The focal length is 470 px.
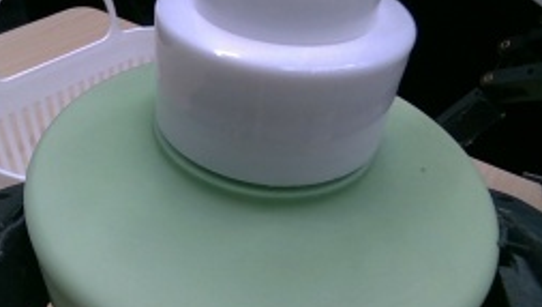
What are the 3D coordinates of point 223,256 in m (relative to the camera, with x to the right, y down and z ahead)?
(-0.006, 0.013, 0.060)

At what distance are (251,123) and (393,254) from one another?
0.027m

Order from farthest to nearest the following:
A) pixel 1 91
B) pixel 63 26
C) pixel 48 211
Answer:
pixel 63 26 → pixel 1 91 → pixel 48 211

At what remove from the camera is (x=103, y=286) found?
5.6cm

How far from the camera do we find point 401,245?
6.8 cm

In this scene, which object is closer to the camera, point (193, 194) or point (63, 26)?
point (193, 194)

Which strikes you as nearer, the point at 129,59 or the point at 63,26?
the point at 129,59

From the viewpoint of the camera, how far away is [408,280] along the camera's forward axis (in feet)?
0.210

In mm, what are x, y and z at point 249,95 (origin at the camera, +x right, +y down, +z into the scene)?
(-3, -7, 57)

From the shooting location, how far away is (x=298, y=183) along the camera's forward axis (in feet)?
0.216

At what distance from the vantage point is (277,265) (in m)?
0.060

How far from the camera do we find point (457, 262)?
68 millimetres

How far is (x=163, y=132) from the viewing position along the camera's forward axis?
0.069 meters

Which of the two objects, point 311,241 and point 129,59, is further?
point 129,59

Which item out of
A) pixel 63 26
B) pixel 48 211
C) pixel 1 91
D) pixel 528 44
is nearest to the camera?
pixel 48 211

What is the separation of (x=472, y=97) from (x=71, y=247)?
0.951ft

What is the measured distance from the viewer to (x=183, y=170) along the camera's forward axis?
6.8 centimetres

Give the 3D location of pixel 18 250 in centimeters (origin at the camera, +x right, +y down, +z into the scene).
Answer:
(-4.1, 1.6, 7.0)

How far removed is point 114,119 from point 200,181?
2.2 cm

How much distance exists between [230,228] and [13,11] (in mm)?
1841

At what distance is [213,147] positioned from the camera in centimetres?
6.3
